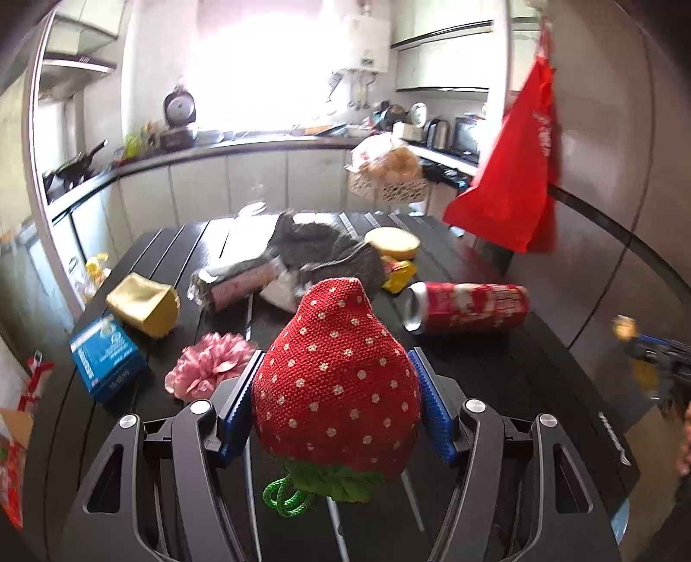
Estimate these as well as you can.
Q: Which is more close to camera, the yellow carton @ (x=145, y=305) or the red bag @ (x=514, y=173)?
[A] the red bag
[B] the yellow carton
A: B
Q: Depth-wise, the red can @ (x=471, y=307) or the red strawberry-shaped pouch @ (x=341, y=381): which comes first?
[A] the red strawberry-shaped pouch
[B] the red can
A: A
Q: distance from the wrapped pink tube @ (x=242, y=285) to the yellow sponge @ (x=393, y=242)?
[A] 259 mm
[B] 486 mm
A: A
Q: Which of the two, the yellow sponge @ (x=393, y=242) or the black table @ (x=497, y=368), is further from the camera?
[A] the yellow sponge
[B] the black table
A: A
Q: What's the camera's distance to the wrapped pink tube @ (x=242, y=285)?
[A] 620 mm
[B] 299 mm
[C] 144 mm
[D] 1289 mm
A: B
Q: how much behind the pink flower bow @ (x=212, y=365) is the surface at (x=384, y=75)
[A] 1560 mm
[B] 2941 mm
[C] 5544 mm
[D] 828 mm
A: A
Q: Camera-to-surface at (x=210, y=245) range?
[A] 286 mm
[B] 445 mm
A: B
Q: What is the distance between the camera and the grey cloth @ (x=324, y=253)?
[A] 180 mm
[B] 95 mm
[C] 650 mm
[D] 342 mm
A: D
